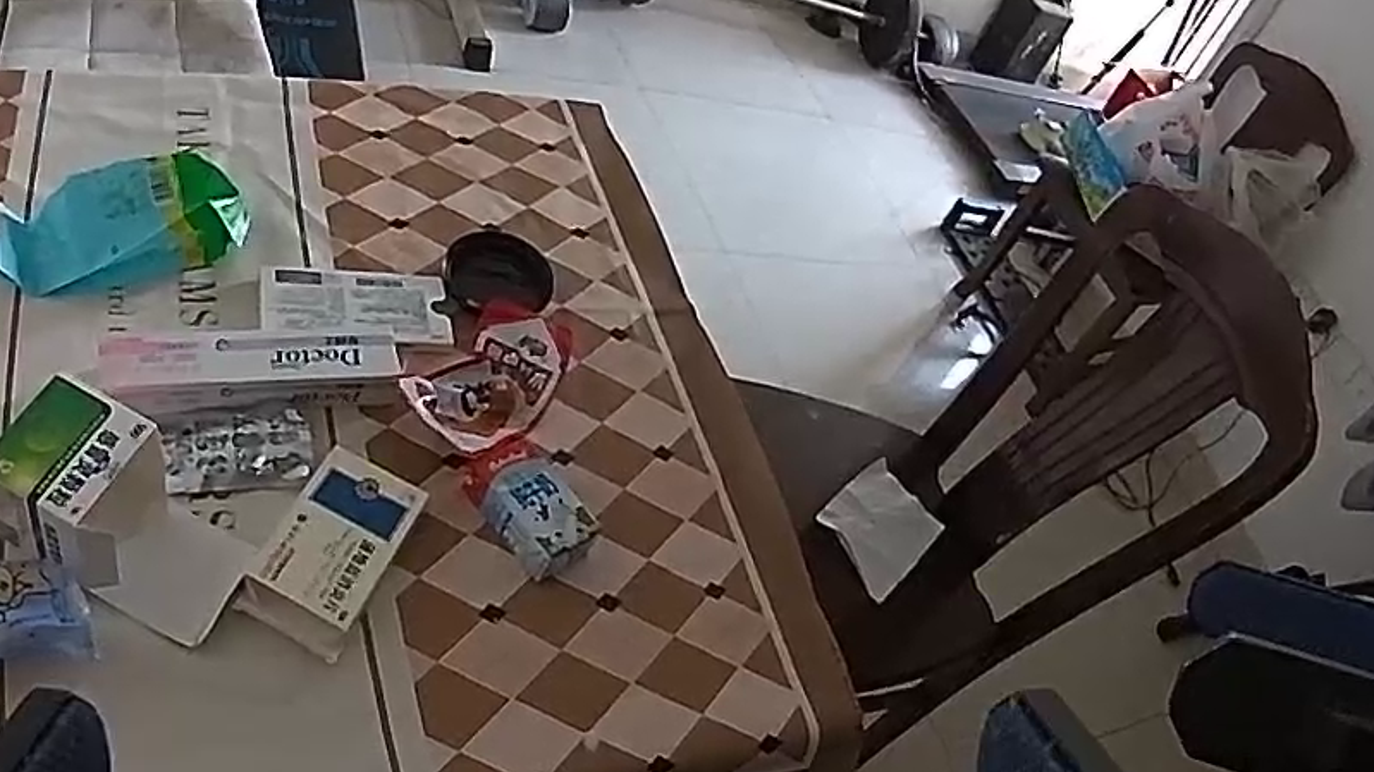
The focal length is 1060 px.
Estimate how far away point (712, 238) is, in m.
2.27
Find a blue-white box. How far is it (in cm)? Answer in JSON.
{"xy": [343, 554], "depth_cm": 64.0}
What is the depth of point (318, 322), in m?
0.77
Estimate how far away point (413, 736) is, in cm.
59.6
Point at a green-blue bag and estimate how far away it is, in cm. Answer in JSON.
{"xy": [128, 222], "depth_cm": 73.5}
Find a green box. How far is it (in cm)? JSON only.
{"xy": [59, 468], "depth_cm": 54.6}
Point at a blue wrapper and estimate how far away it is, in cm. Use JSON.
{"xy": [7, 614], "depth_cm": 51.9}
